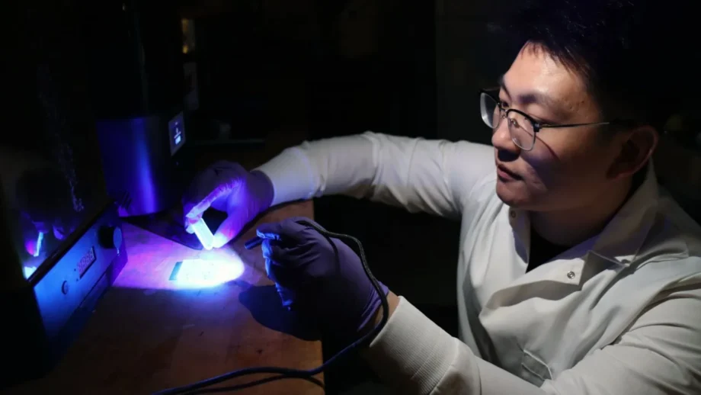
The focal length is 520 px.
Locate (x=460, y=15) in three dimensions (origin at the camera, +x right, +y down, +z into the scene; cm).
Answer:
(33, -54, 155)

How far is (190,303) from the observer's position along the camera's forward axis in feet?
2.54

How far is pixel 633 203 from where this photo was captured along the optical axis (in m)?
0.79

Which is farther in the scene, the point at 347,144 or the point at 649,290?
the point at 347,144

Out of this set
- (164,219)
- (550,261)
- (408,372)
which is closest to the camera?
(408,372)

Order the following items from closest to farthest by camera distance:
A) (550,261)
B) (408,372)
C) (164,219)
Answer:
(408,372) → (550,261) → (164,219)

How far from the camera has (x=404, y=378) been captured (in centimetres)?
70

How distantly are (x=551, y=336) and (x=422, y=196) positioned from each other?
0.44 m

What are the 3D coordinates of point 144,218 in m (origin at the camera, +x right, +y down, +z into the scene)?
(-0.41, 0.04, 1.02)

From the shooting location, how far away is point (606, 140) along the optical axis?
0.72 m

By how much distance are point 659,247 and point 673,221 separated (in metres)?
0.07

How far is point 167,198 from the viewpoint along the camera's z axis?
1.05 m

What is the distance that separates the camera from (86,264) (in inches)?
28.9

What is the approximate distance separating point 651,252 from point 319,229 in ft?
1.61

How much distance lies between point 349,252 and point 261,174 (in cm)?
40

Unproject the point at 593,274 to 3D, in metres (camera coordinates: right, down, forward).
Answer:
(0.38, 0.12, 0.80)

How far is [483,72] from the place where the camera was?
1591 mm

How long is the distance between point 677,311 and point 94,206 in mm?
846

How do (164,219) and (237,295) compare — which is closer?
(237,295)

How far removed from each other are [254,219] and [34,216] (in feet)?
1.46

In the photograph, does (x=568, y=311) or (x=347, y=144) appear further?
(x=347, y=144)

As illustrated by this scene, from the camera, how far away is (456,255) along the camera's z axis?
66.5 inches

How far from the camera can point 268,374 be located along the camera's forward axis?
2.08ft
